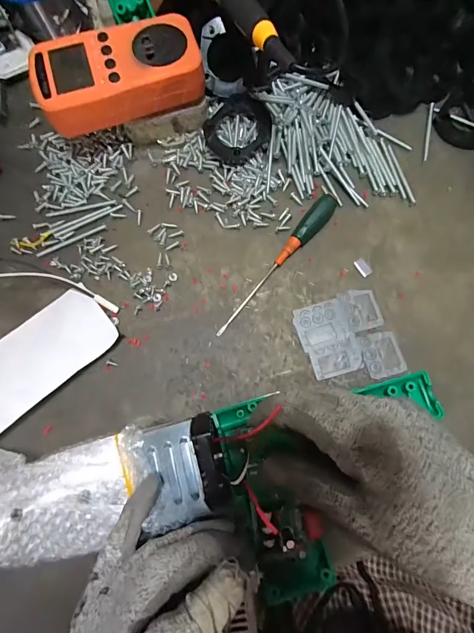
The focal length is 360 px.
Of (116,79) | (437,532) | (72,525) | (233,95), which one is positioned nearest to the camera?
(437,532)

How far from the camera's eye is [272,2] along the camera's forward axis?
290 millimetres

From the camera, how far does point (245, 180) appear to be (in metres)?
0.310

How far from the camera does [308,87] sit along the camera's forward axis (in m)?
0.314

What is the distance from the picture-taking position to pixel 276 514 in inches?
8.96

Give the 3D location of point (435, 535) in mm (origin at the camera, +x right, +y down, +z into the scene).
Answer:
(89, 97, 163)

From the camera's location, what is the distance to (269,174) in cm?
30.9

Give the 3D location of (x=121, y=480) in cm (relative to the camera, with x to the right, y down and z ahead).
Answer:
(-7.4, 10.6, 23.9)

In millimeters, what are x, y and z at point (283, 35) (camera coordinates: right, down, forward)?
(41, -248, 304)

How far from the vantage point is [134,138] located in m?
0.310

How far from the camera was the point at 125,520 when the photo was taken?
0.728 ft

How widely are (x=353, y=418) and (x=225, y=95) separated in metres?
0.285

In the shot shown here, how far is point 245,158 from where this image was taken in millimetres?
309

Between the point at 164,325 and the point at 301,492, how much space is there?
15.6 centimetres

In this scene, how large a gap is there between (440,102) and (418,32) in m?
0.067

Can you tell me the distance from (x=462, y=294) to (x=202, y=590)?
272 mm

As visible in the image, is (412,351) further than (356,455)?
Yes

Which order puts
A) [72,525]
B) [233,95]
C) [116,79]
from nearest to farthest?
[72,525]
[116,79]
[233,95]

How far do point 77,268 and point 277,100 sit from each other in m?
0.228

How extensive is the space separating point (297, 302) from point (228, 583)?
187 mm

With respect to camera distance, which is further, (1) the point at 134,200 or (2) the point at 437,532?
(1) the point at 134,200

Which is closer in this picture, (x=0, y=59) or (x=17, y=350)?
(x=17, y=350)

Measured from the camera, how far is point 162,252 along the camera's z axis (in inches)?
11.84
